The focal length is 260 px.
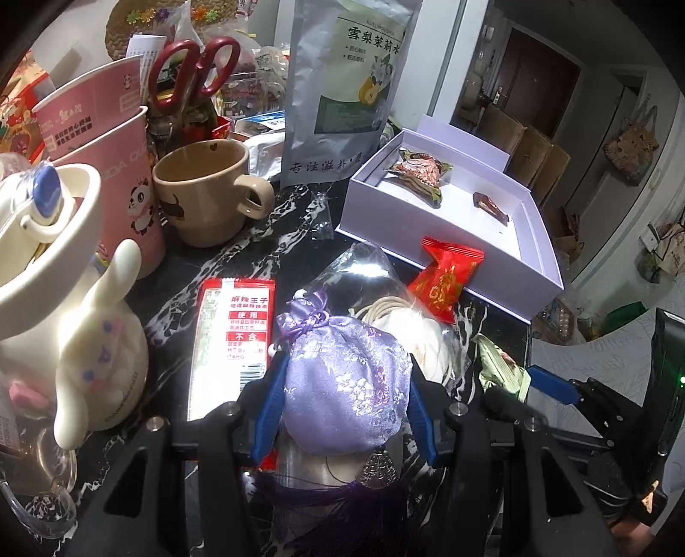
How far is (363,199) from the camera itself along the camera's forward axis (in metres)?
0.209

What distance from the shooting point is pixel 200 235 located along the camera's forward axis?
19.5 centimetres

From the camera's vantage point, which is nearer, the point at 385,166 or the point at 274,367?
the point at 274,367

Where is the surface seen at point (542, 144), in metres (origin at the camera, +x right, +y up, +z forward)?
(0.478, 0.345, 0.414)

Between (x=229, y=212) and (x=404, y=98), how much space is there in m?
0.520

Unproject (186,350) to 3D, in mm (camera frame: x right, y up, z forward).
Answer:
(-106, -42, 156)

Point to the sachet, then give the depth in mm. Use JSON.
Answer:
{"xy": [342, 377], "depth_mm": 95}

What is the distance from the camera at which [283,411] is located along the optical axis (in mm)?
98

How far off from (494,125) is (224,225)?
0.849 meters

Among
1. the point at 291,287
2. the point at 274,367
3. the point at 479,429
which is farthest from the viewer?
the point at 291,287

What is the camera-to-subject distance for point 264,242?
228 mm

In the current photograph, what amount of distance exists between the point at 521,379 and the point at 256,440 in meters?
0.184

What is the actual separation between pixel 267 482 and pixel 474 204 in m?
0.399

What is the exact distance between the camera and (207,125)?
0.222m

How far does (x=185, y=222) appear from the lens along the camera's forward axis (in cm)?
17.7

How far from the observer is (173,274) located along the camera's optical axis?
0.626ft

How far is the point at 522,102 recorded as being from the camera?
1.913m

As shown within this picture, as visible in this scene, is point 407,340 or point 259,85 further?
point 259,85
